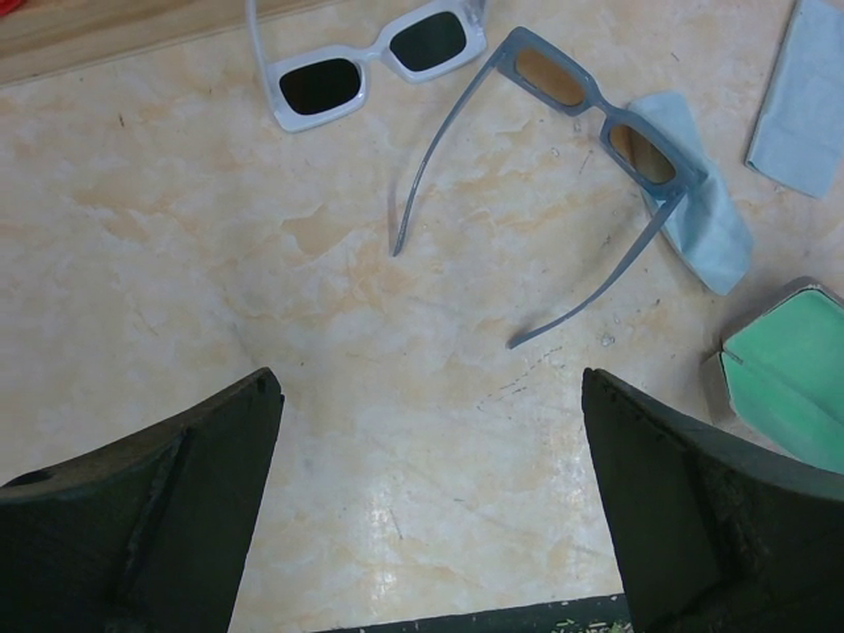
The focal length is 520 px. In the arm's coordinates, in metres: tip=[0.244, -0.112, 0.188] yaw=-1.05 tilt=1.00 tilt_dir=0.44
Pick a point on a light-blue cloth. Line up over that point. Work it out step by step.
Light-blue cloth: pixel (798, 139)
Where the gripper would land: (402, 382)
Offset right in the picture: about 0.281 m
Offset up in the picture: about 0.171 m
Picture right, in the arm's axes = (cos(yaw), sin(yaw)) = (cos(-1.05), sin(-1.05)) = (0.498, -0.867)
Picture up, in the arm's axes = (-sin(yaw), cos(yaw)) = (0.867, 0.498)
Move = offset right * picture right + offset up * picture up = 0.281 * (0.498, -0.867) + 0.171 * (0.867, 0.498) = (0.288, -0.158) m
Goal = tip + move = (0.244, -0.112) + (0.288, -0.158) = (0.532, -0.270) m
Length of the move = sqrt(0.288^2 + (-0.158)^2) = 0.328 m
Lined up before the move (within 0.02 m)? 0.328 >= 0.02, so no
